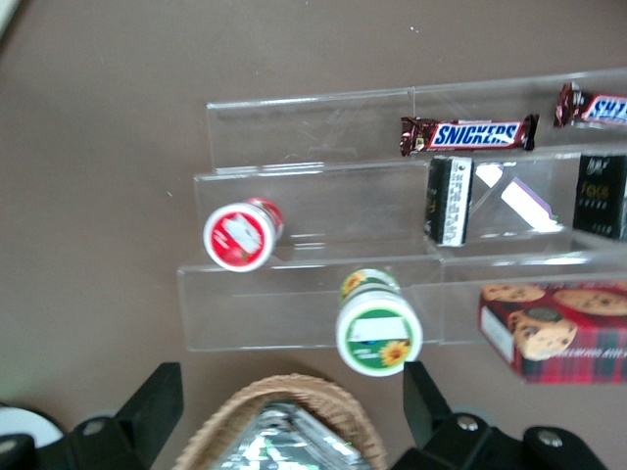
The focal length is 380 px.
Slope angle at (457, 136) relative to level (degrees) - 6 deg
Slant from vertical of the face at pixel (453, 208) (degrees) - 86 deg
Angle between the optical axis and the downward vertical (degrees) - 11 deg
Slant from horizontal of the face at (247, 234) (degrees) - 3 deg
